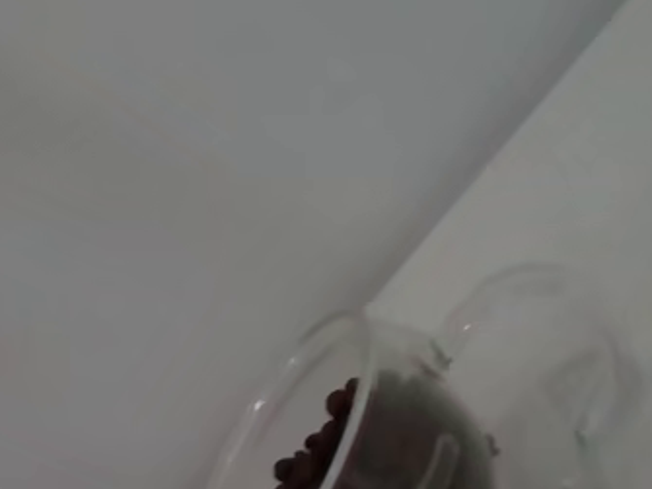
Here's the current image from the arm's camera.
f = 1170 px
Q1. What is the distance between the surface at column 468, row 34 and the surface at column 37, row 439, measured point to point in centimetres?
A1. Approximately 29.9 cm.

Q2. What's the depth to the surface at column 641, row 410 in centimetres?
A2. Somewhere near 32.7 cm.

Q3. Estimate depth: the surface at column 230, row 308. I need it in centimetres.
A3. 57.1 cm, roughly.

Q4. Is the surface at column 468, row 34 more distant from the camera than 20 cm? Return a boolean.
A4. True

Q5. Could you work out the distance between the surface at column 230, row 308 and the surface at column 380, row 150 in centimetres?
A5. Looks like 10.8 cm.

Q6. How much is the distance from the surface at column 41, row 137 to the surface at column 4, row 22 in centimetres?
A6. 5.4 cm or so.

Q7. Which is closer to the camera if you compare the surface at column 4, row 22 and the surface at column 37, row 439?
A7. The surface at column 4, row 22 is nearer the lens.

